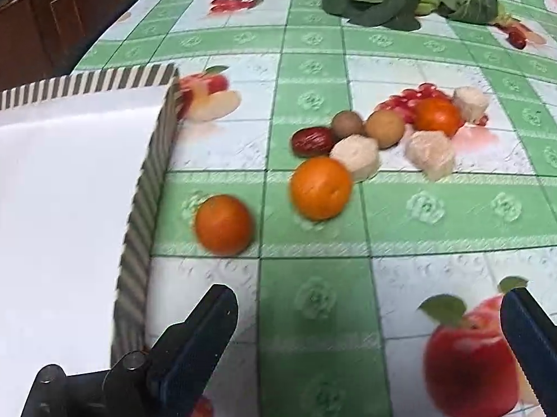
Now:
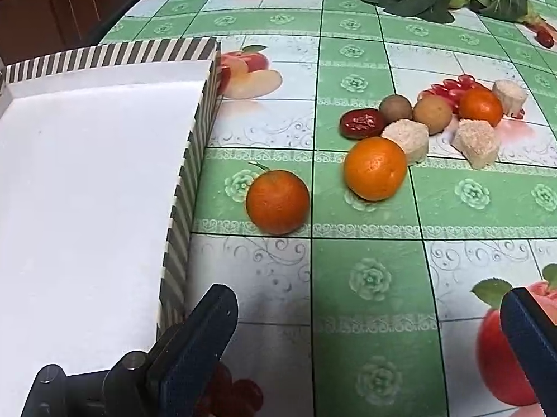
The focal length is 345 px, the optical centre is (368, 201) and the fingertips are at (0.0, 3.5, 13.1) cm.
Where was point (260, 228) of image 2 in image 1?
[210, 250]
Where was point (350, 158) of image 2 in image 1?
[294, 178]
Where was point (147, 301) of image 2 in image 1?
[102, 321]
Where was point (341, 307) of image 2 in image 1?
[286, 326]
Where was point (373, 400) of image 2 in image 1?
[317, 416]
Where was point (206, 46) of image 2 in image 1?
[165, 72]
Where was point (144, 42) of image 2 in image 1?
[109, 71]
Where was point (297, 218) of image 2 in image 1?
[243, 240]
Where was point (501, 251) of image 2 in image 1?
[454, 265]
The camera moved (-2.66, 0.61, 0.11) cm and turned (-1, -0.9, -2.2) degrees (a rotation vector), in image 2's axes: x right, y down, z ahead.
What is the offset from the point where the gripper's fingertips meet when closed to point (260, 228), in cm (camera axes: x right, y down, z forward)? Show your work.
Same point in image 1: (210, 250)
Lens distortion: too large to triangulate
Estimated depth: about 16.3 cm
Right of the camera: about -5.3 cm
Down from the camera: about 1.3 cm
From the fingertips = (right, down, depth) - fingertips = (-5.3, 1.3, 16.3) - (0.0, 3.5, 13.1) = (-5.3, -2.2, 3.2) cm
Between the fingers? no
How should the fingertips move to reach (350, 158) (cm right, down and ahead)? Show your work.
Same point in image 1: (294, 178)
Lens distortion: small
With the camera's turn undone = (294, 178) rotated by (1, 0.9, 2.2) degrees = (301, 169)
Shift in x = 301 - 350 = -49 px
Pixels from centre = 301 - 368 = -67 px
Depth = (focal length * move right - pixels from centre * move ahead) / shift = (345 * (-2.66) - (-67) * 0.11) / (-49) = (-917.7 - (-7.37)) / (-49) = -910.33 / (-49) = 18.6 cm
Right of the camera = (x - centre x) * depth / focal length = (350 - 368) * 18.6 / 345 = -1.0 cm
Down from the camera = (y - centre y) * depth / focal length = (158 - 201) * 18.6 / 345 = -2.3 cm
From the fingertips = (right, down, depth) - fingertips = (-1.0, -2.3, 18.6) - (0.0, 3.5, 13.1) = (-1.0, -5.8, 5.5) cm
Between the fingers? no
